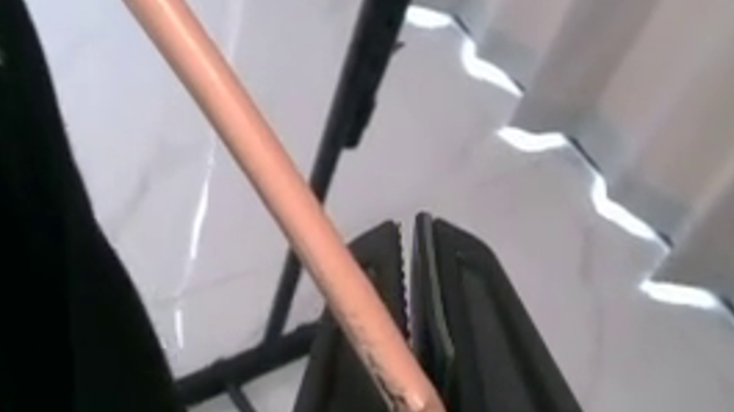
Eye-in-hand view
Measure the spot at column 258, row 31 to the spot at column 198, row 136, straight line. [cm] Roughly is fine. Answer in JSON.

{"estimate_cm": 31}

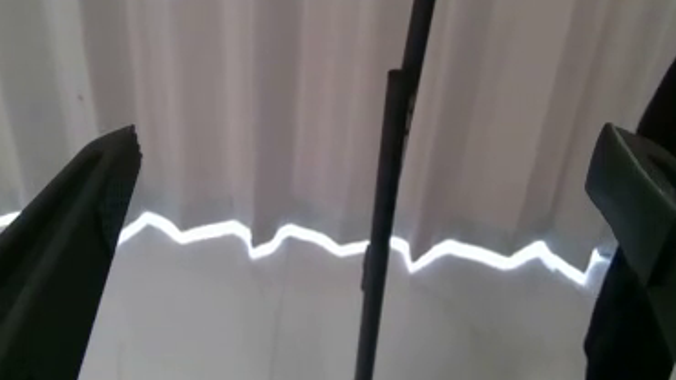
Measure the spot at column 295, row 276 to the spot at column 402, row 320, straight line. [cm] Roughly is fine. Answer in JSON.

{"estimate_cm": 27}

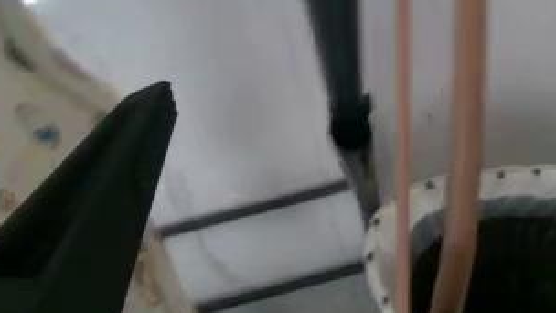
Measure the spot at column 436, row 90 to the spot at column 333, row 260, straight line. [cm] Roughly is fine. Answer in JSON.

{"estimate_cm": 37}

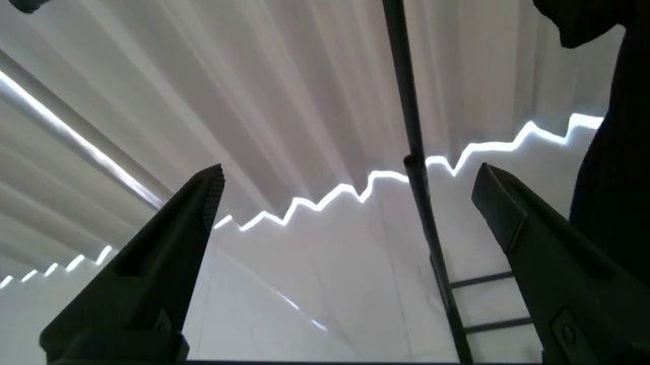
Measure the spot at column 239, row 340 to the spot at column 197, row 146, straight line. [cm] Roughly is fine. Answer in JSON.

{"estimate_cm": 76}

